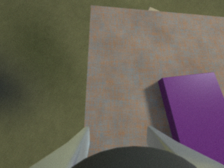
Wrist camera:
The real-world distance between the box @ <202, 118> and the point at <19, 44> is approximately 132 cm.
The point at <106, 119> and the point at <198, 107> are 17 cm apart.
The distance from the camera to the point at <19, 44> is 113 cm.
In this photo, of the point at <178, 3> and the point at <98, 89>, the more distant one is the point at <178, 3>.
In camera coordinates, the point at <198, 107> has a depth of 26 cm.
